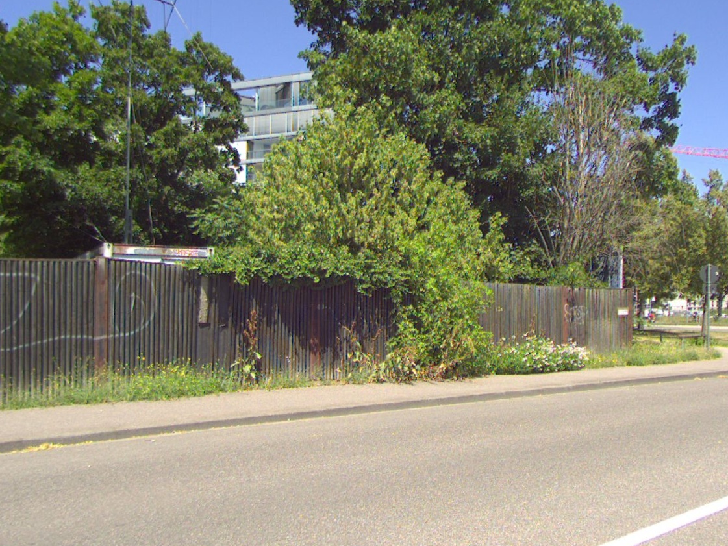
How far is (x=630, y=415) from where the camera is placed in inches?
358

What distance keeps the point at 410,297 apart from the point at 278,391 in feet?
14.9

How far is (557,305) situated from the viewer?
56.2ft

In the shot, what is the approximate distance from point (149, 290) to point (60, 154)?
22494 mm

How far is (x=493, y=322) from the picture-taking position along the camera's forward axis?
15488 mm

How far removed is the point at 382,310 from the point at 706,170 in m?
29.7

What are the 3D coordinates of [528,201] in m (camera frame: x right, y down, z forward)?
(5.10, -2.12, 20.20)

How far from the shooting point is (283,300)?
11.7 m

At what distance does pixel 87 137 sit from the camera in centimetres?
2808

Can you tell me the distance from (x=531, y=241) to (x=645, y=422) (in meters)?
12.1

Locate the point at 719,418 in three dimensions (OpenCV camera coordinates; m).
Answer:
(4.90, 1.94, 9.01)

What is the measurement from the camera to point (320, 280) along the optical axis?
39.7 ft

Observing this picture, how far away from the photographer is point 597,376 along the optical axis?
13.5 meters

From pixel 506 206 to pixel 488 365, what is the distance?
24.0 feet

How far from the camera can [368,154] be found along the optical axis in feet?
52.9

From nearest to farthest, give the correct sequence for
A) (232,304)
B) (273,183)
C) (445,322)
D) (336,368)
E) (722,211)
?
1. (232,304)
2. (336,368)
3. (445,322)
4. (273,183)
5. (722,211)

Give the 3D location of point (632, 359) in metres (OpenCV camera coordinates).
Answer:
(7.25, 2.27, 17.58)

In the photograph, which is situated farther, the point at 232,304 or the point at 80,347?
the point at 232,304

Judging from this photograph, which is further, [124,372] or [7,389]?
[124,372]

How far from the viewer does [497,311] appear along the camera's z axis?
51.0 ft

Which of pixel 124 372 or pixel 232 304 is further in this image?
pixel 232 304

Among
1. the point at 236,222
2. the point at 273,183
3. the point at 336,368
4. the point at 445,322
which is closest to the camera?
the point at 336,368

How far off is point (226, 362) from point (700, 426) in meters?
7.12
